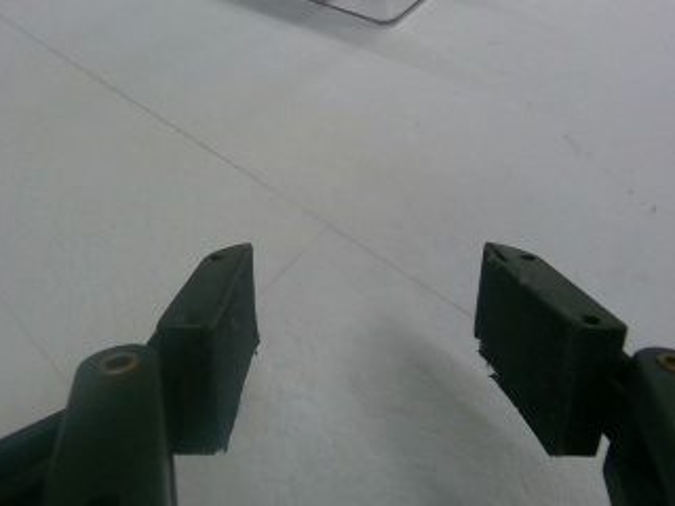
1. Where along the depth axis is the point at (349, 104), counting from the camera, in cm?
From the viewpoint of this photo, the point at (349, 104) is 19.7 centimeters away.
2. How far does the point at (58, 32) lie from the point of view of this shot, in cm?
The estimated depth of the point at (58, 32) from the camera is 25.2 centimeters.
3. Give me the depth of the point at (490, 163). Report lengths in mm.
The point at (490, 163) has a depth from the camera of 173 millimeters.
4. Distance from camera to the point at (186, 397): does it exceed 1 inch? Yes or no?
Yes.
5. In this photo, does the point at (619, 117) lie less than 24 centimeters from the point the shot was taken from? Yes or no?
Yes.
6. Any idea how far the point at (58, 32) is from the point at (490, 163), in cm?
The Euclidean distance from the point at (58, 32) to the point at (490, 163) measures 24.6 centimeters.
